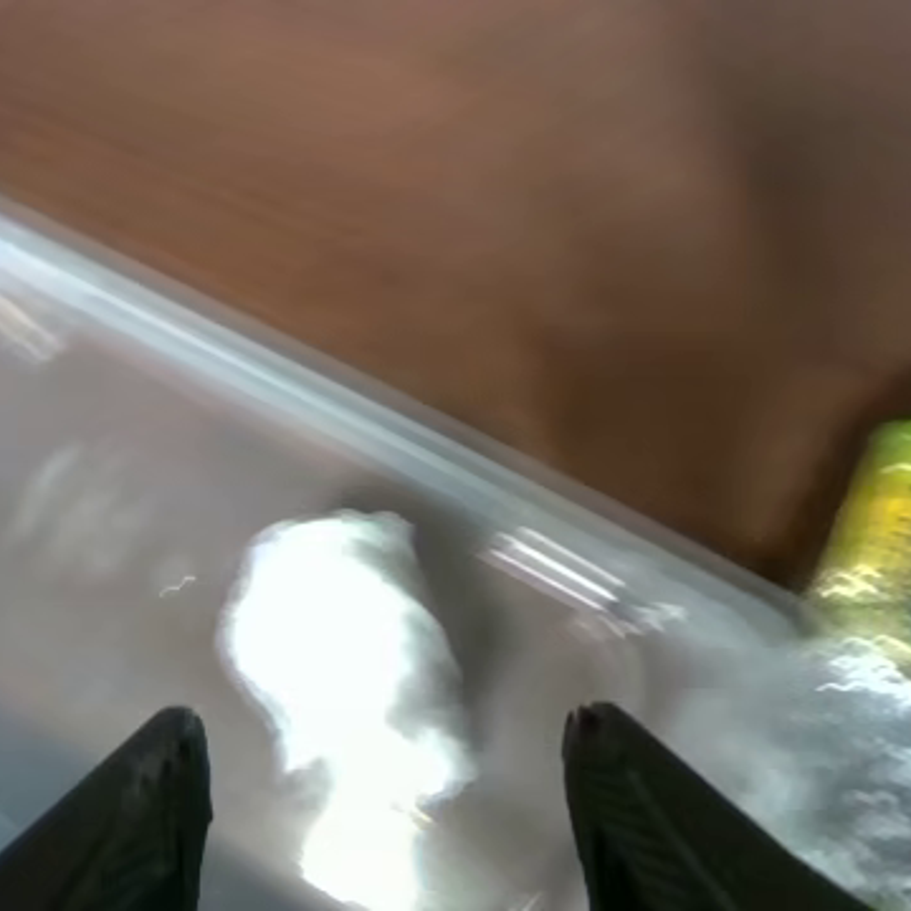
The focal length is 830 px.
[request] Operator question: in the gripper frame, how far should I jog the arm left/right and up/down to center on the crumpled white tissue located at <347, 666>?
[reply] Move the gripper 1.0 cm to the left and 7.0 cm down.
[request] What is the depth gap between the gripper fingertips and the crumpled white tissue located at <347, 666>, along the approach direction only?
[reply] Looks like 9.6 cm.
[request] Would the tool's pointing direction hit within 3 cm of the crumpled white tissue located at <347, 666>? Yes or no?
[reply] No
